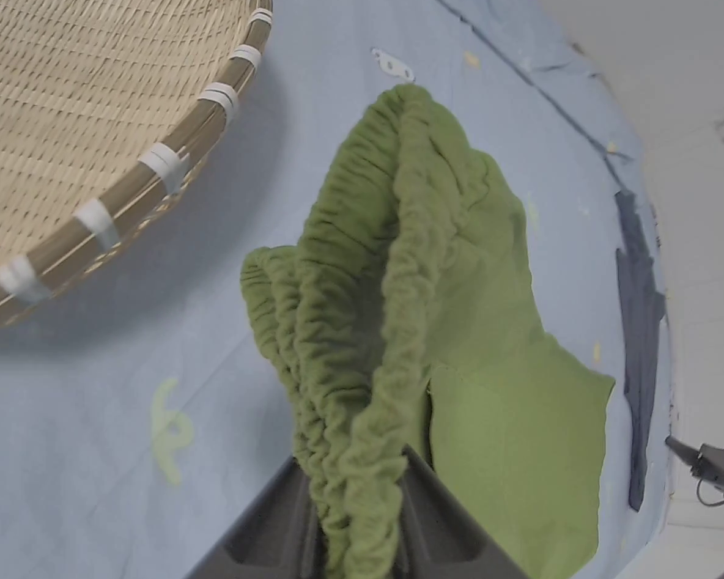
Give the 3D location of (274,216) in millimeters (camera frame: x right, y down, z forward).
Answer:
(-52, -44, 182)

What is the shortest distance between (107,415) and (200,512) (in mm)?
67

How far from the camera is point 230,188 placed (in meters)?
0.170

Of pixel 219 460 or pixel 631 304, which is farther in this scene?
pixel 631 304

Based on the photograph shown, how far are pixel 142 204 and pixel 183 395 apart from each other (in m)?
0.102

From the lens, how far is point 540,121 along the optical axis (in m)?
0.451

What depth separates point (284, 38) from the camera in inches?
8.30

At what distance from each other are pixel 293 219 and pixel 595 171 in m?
0.707

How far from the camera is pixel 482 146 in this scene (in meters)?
0.325

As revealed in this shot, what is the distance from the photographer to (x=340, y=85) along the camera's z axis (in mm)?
231

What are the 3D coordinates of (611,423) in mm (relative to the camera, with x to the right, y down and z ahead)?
(390, 211, 400)

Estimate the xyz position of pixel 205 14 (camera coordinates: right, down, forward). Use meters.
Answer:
(-0.095, -0.169, 0.141)

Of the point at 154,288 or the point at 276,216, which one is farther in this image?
the point at 276,216

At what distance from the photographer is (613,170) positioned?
0.668m

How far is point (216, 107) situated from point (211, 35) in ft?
0.373

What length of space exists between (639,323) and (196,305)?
72.7 cm

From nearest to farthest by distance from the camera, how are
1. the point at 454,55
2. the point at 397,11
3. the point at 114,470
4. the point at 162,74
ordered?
the point at 114,470, the point at 162,74, the point at 397,11, the point at 454,55

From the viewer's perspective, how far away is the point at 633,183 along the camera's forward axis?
0.685m

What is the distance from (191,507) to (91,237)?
0.140 metres

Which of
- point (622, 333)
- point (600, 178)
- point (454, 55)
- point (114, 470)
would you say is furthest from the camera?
point (600, 178)

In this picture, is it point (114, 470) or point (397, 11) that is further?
point (397, 11)

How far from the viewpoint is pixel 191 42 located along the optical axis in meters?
0.146

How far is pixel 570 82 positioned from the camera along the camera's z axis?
513 millimetres
